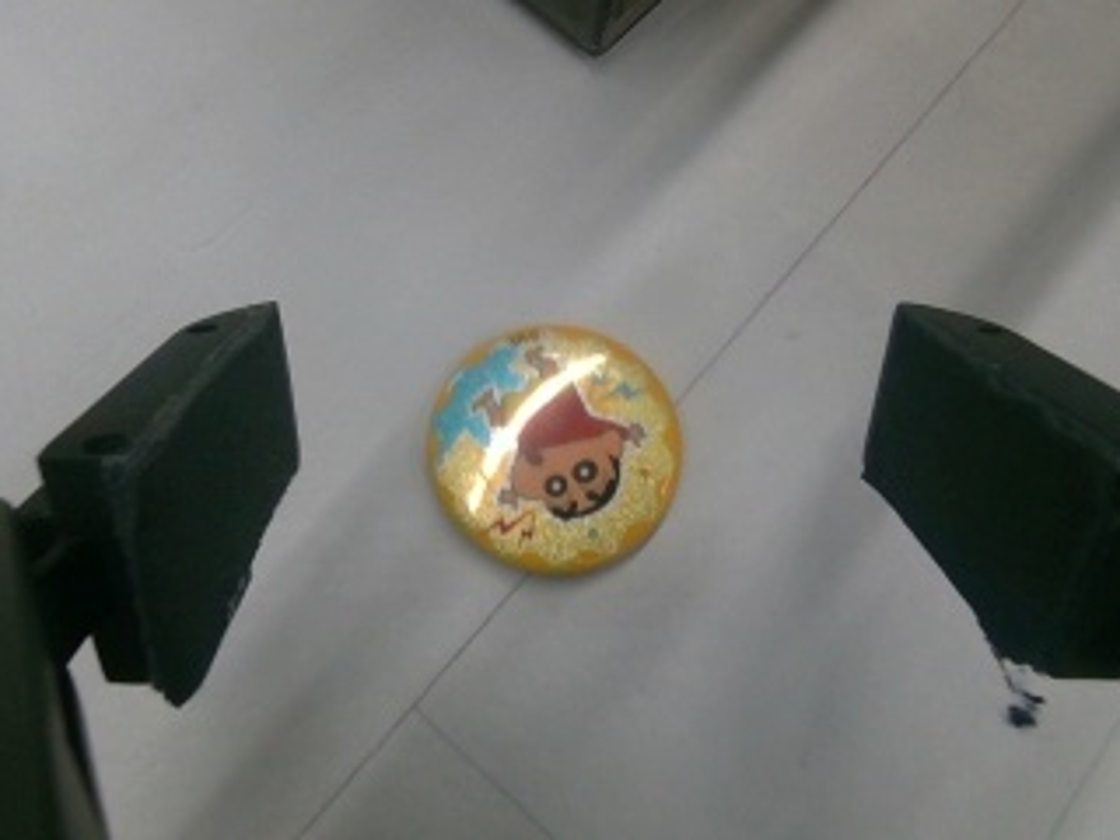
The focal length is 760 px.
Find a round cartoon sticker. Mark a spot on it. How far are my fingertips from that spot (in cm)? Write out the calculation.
Where the fingertips would meet: pixel (569, 387), depth ≈ 10.8 cm
Round cartoon sticker: pixel (554, 442), depth ≈ 13.0 cm
Forward = object depth − fingertip depth = 13.0 − 10.8 = 2.2 cm
Right of the fingertips ≈ -0.1 cm
Down from the fingertips ≈ 0.8 cm
Straight-line distance = √(forward² + right² + down²) = √(2.2² + (-0.1)² + 0.8²) = 2.3 cm
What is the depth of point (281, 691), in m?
0.12
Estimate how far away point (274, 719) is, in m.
0.12
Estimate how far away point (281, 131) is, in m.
0.15
